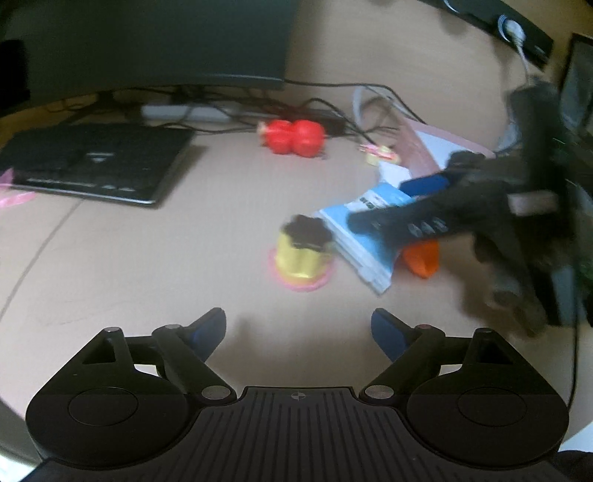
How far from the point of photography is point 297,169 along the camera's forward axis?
13.70 inches

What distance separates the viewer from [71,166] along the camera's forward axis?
24.1 centimetres

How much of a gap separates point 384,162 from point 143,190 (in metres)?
0.31

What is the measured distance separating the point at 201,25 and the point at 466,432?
428 mm

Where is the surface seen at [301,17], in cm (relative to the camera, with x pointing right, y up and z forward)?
(0.6, 38.5, 35.3)

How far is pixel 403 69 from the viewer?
1.322 feet

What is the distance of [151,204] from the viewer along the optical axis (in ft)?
0.80

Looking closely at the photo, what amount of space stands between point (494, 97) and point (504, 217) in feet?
1.62

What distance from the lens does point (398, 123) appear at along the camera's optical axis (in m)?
0.48

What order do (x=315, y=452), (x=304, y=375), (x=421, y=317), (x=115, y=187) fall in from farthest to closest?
(x=115, y=187) → (x=421, y=317) → (x=304, y=375) → (x=315, y=452)

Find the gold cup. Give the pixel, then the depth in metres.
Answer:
(301, 256), 0.198 metres

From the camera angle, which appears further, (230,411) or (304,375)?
(304,375)

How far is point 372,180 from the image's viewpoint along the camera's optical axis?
35.9 centimetres

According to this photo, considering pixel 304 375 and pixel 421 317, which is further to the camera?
pixel 421 317

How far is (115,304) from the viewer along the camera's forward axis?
6.96 inches

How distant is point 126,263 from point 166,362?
0.17 meters

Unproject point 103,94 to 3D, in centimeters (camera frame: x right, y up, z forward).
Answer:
(-36.6, 28.3, 37.0)

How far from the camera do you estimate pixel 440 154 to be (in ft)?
1.39
